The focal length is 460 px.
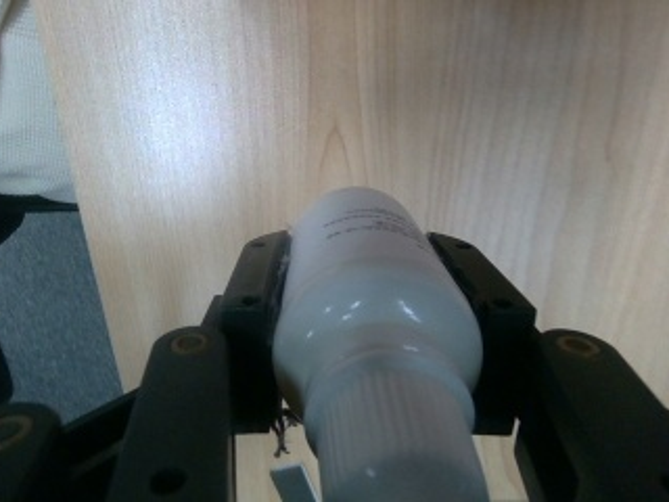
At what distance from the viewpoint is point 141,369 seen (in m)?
0.26

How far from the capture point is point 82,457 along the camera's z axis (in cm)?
6.4

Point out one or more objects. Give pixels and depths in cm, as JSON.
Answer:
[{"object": "ribbed cap", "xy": [385, 444], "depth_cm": 5.4}, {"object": "white plastic bottle", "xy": [375, 314], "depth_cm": 7.0}]

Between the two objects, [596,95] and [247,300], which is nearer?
[247,300]

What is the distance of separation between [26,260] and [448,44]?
954mm

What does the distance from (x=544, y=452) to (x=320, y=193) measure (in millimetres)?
166

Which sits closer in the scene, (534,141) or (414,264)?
(414,264)

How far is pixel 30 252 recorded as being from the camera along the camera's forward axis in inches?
34.07

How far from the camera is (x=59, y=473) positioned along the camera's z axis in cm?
5.7

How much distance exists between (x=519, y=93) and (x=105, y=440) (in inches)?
8.20

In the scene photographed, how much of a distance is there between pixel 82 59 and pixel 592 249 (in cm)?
26.0

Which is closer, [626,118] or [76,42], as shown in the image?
[76,42]

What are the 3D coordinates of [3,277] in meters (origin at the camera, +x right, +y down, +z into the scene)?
(-0.674, 0.053, 0.884)

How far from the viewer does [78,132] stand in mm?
203

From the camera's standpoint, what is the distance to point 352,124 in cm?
20.8

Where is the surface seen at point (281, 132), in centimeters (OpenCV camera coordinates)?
(-2.5, -5.4, 20.8)

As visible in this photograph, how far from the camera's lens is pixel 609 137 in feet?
0.71

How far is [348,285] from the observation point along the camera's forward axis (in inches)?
2.82
